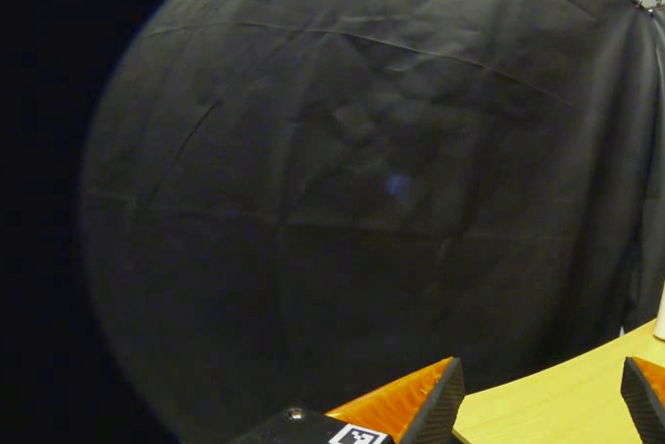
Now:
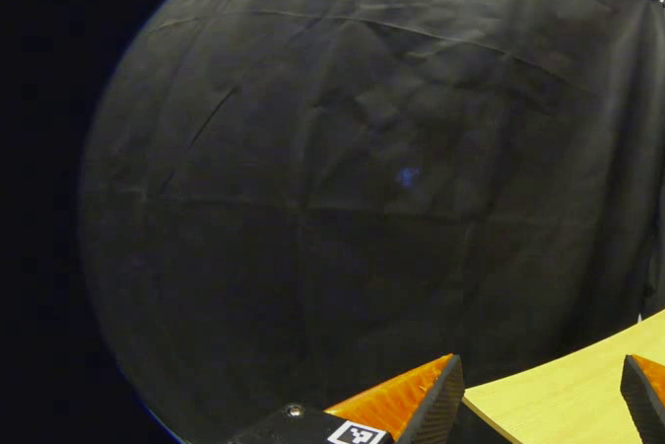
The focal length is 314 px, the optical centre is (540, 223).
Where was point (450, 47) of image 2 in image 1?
[429, 61]
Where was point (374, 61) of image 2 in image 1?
[353, 76]
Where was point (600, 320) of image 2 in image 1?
[580, 334]
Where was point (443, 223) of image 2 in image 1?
[419, 239]
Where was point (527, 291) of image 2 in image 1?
[504, 306]
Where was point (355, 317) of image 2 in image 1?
[333, 329]
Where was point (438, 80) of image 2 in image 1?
[416, 95]
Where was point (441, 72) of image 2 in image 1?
[419, 87]
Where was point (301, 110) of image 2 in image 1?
[281, 124]
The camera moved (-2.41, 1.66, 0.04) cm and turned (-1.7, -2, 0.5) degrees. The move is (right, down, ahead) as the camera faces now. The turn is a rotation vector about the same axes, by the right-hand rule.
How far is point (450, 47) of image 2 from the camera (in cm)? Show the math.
Match in image 1: (429, 61)
Lens distortion: too large to triangulate
Estimated depth ~ 46.0 cm
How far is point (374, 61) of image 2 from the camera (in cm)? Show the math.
Match in image 1: (353, 76)
Lens distortion: too large to triangulate
Estimated depth ~ 38.6 cm
